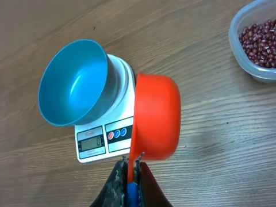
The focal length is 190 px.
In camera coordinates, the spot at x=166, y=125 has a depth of 10 centimetres.
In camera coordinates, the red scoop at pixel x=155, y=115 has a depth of 10 centimetres.
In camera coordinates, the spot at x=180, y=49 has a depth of 37 centimetres.
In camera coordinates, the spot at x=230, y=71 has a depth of 31 centimetres.
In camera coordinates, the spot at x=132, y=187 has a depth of 7 centimetres.
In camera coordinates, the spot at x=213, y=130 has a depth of 30 centimetres.
